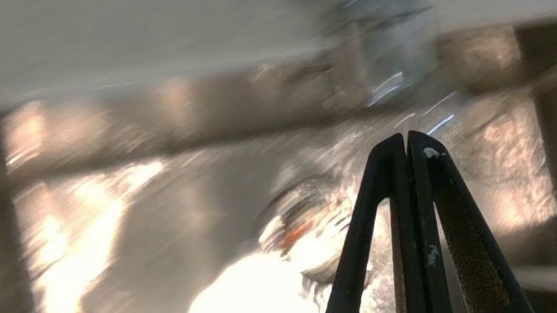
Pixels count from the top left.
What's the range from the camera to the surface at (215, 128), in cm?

46.1 cm

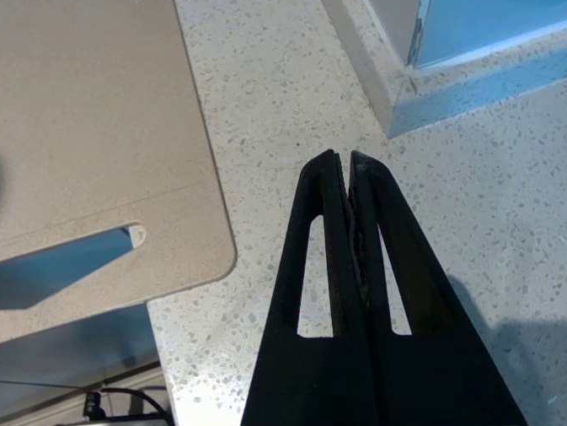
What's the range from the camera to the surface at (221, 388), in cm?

29.0 cm

